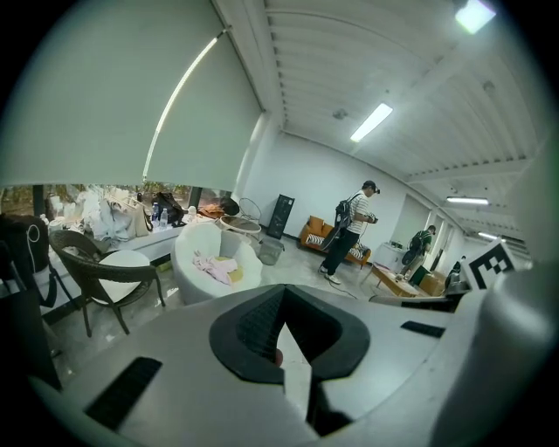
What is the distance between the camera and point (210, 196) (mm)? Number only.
2239
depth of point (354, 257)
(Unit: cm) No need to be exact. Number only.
281
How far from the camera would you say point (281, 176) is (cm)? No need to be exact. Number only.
333
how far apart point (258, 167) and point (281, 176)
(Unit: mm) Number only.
822
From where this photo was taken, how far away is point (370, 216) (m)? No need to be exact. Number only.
1.76
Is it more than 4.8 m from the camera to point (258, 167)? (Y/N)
N
